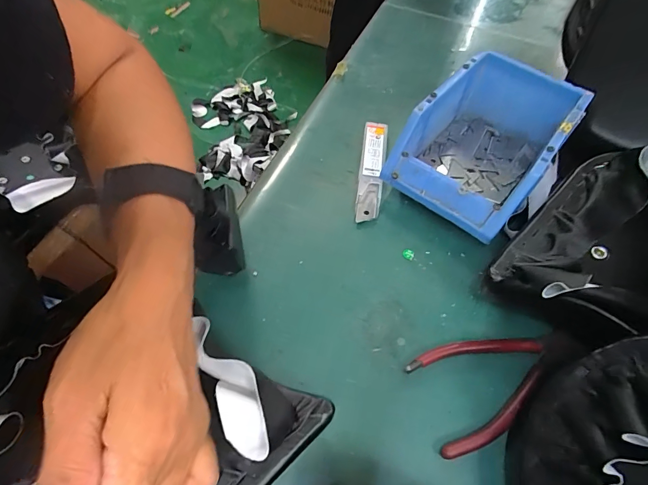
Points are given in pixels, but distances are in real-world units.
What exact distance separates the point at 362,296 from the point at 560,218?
16.9 cm

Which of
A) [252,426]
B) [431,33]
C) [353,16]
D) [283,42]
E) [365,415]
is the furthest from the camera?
[283,42]

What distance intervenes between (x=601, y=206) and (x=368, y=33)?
1.210 feet

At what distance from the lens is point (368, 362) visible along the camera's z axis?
287 mm

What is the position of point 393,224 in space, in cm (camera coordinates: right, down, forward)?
(6.7, -1.8, 36.0)

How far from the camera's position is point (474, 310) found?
0.313 m

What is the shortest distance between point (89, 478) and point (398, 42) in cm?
54.3

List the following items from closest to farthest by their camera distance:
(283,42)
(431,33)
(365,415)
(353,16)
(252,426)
(252,426), (365,415), (431,33), (353,16), (283,42)

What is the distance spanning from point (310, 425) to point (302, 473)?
0.051m

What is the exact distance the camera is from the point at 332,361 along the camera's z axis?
0.934 ft

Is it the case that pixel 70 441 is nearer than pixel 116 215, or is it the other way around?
pixel 70 441

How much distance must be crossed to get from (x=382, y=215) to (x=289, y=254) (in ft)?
0.329

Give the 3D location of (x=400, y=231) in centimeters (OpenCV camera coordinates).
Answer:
(7.2, -1.0, 35.3)

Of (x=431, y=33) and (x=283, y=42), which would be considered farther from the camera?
(x=283, y=42)

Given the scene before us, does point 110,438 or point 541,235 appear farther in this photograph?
point 541,235

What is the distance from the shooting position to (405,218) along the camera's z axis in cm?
36.3

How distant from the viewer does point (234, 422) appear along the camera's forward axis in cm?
21.0

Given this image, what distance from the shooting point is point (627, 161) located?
31.6 centimetres

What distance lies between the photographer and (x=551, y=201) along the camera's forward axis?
31.2cm

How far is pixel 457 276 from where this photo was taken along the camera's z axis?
33.1cm

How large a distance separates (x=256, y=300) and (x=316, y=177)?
146 mm

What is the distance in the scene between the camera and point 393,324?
0.306 metres

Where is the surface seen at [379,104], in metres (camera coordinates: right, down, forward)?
(0.067, -0.167, 0.452)
